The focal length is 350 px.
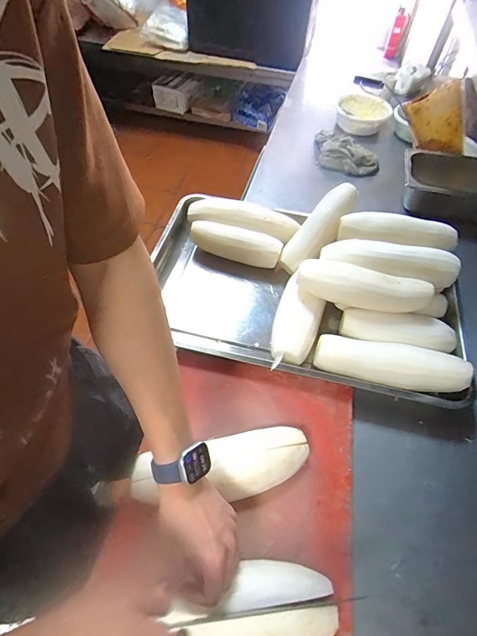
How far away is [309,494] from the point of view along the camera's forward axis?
1.587 ft

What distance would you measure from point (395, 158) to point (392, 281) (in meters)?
0.673

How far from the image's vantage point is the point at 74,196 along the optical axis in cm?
26.0

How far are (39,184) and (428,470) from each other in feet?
1.917

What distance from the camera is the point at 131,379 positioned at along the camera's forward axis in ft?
1.203

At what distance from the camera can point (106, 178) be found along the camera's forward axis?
0.955 feet

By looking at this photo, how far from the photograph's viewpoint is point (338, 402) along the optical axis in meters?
0.556

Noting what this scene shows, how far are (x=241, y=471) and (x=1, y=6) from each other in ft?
1.545

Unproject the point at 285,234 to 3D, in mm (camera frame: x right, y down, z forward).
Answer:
(99, -176, 750)

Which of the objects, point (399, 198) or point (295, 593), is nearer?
point (295, 593)

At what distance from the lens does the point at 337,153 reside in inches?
37.34

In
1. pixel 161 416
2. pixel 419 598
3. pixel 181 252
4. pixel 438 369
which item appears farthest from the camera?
pixel 181 252

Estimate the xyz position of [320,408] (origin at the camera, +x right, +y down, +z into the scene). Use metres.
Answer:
(0.127, 0.140, 0.550)

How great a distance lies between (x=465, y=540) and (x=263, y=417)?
12.13 inches

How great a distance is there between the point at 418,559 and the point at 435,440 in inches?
6.49

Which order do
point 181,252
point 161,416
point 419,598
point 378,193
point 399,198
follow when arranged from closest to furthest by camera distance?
point 161,416, point 419,598, point 181,252, point 399,198, point 378,193

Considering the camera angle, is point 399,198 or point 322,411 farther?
point 399,198

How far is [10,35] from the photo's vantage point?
183 millimetres

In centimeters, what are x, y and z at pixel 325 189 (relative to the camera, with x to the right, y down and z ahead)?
(25.1, -37.1, 102.7)

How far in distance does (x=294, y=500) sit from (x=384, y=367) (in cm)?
24.3

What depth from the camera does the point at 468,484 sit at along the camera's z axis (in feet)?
1.649

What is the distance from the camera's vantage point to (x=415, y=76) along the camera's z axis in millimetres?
1216

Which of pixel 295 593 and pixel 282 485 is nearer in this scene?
pixel 295 593
